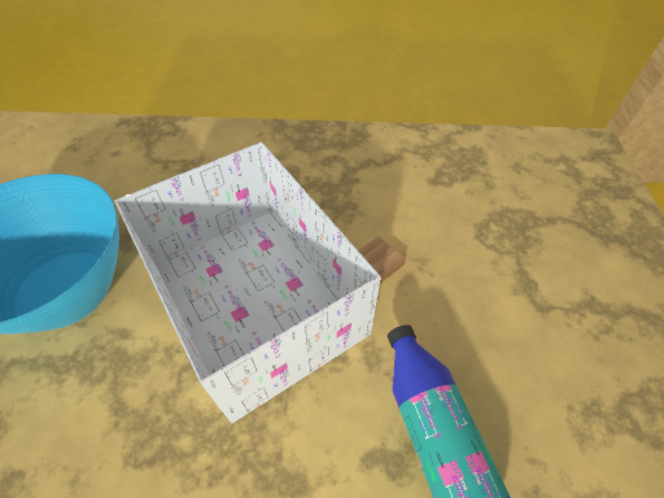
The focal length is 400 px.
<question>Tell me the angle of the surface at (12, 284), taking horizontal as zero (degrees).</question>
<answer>about 57 deg</answer>
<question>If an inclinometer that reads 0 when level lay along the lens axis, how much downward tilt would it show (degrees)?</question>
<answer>about 53 deg</answer>
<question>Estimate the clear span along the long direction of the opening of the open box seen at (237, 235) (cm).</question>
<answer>about 24.0 cm</answer>
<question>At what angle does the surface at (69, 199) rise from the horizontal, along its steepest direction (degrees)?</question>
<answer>about 67 deg</answer>
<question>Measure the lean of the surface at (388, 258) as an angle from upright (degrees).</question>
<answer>about 90 deg</answer>
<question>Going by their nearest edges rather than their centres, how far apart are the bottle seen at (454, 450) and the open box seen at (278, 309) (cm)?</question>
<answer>about 2.1 cm</answer>
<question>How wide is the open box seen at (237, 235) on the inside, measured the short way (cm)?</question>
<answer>about 18.0 cm</answer>
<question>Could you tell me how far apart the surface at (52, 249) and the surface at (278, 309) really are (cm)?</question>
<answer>about 32.4 cm</answer>
